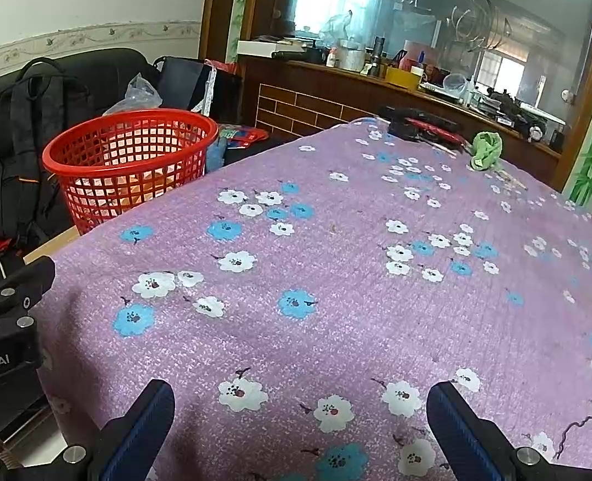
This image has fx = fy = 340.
So how far away from us is the green scrap located at (487,149) in this picture, in inches?

25.0 inches

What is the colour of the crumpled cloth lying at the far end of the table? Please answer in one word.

Green

How far away from the viewer does the tablecloth located at (363,295) sit, in inches?

9.0 inches

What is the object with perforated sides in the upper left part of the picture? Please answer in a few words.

A red plastic basket

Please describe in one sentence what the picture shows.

The picture shows a table covered with a purple cloth patterned with white and blue flowers, with a red plastic basket beside it, a cluttered wooden ledge behind it and parts of a gripper at the edges of the view.

